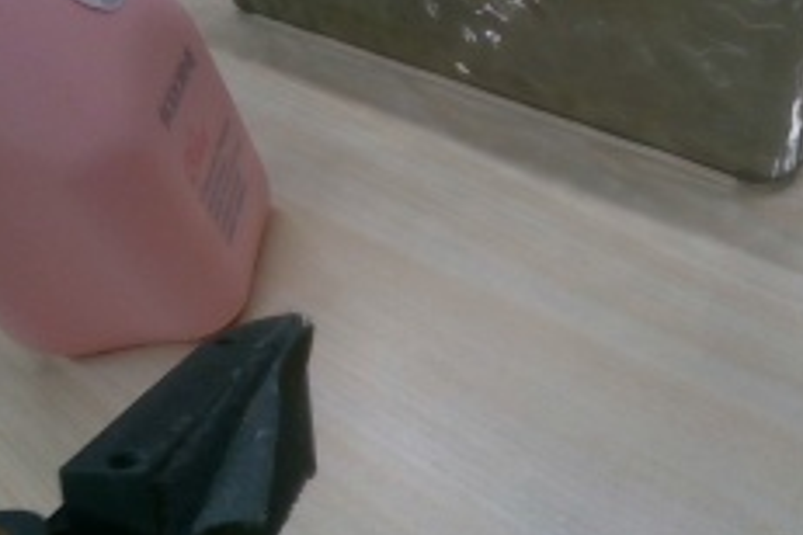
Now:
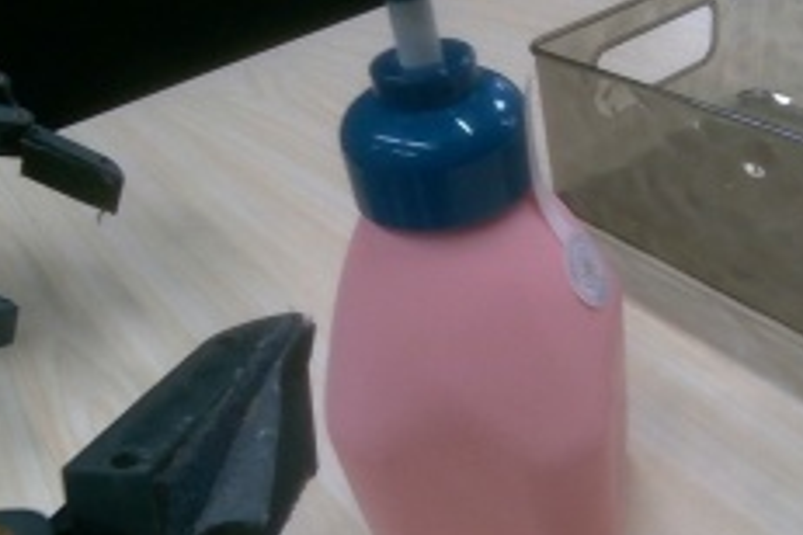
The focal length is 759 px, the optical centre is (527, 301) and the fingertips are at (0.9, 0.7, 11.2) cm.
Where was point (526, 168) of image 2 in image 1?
out of view
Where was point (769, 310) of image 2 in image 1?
[429, 65]
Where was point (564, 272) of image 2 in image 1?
out of view
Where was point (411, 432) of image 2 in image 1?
out of view
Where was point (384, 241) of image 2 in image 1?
out of view
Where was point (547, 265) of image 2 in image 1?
out of view
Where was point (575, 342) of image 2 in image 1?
[74, 44]
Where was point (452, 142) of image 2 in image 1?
out of view
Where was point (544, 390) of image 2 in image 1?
[51, 96]
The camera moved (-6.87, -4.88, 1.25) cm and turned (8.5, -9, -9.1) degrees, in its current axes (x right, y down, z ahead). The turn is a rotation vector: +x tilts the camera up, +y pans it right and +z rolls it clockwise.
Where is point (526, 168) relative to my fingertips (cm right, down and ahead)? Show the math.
In image 1: out of view, so can't triangulate
Estimated depth ≈ 14.8 cm
Right of the camera = (x - centre x) * depth / focal length = (526 - 527) * 14.8 / 759 = 0.0 cm
Down from the camera = (y - centre y) * depth / focal length = (168 - 301) * 14.8 / 759 = -2.6 cm
From the fingertips = (right, down, depth) - fingertips = (0.0, -2.6, 14.8) - (0.9, 0.7, 11.2) = (-0.9, -3.3, 3.6) cm
Is that point where the fingertips would close? no
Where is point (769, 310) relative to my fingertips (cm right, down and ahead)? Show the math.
In image 1: (429, 65)
Lens distortion: small
Corrected for the turn = (429, 65) rotated by (-8.5, 9, 9.1) degrees = (578, 182)
Parallax in x = 578 - 769 = -191 px
Pixels from centre = 578 - 527 = 51 px
Depth = (focal length * move right - pixels from centre * move ahead) / parallax = (759 * (-6.87) - 51 * 1.25) / (-191) = (-5214.33 - 63.75) / (-191) = -5278.08 / (-191) = 27.6 cm
Right of the camera = (x - centre x) * depth / focal length = (769 - 527) * 27.6 / 759 = 8.8 cm
Down from the camera = (y - centre y) * depth / focal length = (310 - 301) * 27.6 / 759 = 0.3 cm
From the fingertips = (right, down, depth) - fingertips = (8.8, 0.3, 27.6) - (0.9, 0.7, 11.2) = (7.9, -0.4, 16.4) cm
Is that point where the fingertips would close? no
